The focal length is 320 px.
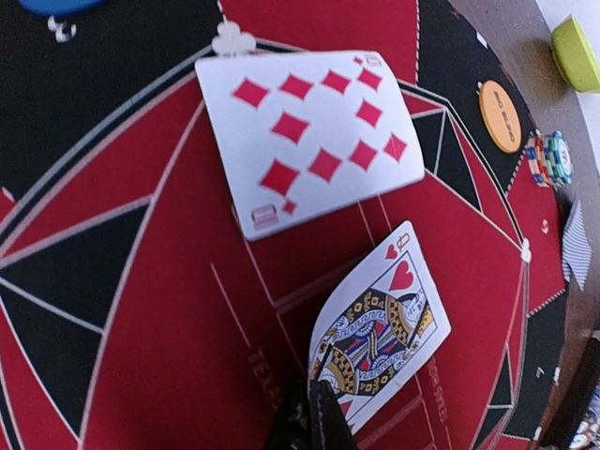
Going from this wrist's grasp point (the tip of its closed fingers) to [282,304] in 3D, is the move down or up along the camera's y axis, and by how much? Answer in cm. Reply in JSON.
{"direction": "up", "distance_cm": 2.8}

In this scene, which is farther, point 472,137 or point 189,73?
point 472,137

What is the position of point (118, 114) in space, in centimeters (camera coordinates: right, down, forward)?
(-5.6, -3.3, 8.2)

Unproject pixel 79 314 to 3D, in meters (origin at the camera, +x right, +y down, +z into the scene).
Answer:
(-0.064, 0.026, 0.073)

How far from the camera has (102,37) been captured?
3.12 inches

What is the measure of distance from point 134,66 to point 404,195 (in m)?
0.11

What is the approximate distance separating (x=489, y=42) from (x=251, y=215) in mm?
234

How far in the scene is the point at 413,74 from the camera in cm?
13.9

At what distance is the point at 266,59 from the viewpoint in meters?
0.10

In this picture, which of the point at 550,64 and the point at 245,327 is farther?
the point at 550,64

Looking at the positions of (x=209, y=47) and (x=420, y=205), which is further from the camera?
(x=420, y=205)

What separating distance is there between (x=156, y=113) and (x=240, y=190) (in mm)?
36

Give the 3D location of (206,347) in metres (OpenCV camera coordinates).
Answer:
(-0.030, 0.038, 0.089)

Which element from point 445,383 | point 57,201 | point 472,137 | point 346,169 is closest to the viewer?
point 57,201

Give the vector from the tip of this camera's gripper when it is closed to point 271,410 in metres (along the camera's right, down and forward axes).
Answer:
(-0.013, 0.009, 0.003)

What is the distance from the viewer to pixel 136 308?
3.17 inches

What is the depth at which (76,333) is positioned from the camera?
0.07m

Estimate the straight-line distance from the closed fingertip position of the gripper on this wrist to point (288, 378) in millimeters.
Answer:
10

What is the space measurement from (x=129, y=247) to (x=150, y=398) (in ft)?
0.15

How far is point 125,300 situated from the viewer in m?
0.08

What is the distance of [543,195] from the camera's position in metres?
0.20

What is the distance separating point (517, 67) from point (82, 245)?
1.042 feet

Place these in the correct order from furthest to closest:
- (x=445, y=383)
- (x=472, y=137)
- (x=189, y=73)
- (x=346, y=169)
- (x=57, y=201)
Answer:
(x=472, y=137) → (x=445, y=383) → (x=346, y=169) → (x=189, y=73) → (x=57, y=201)

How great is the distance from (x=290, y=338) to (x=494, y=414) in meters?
0.16

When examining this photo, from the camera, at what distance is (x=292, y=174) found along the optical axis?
102 millimetres

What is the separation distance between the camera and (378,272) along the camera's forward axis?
4.55 inches

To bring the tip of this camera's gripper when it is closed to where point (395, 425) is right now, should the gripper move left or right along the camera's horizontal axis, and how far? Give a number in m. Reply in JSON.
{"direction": "right", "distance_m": 0.039}
